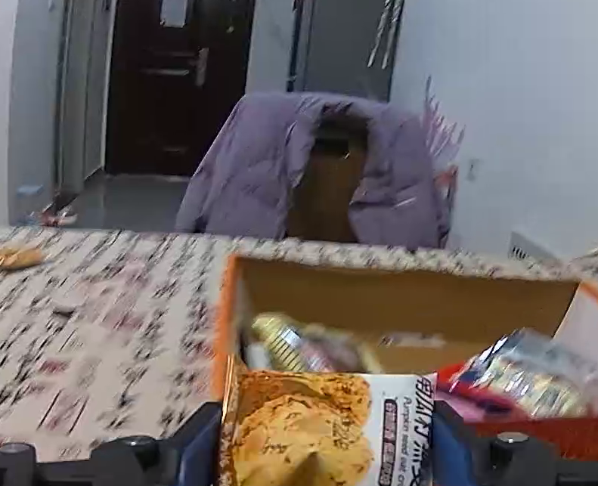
- the surface at (x=7, y=29) distance from lens: 2.34 meters
- the surface at (x=543, y=403) camera depth: 0.32 meters
- far object the surface at (x=38, y=31) vs the surface at (x=106, y=168): the surface at (x=106, y=168)
- which nearer the surface at (x=424, y=81) or the surface at (x=338, y=421): the surface at (x=338, y=421)
- the surface at (x=503, y=79) z distance from camera: 1.84 meters
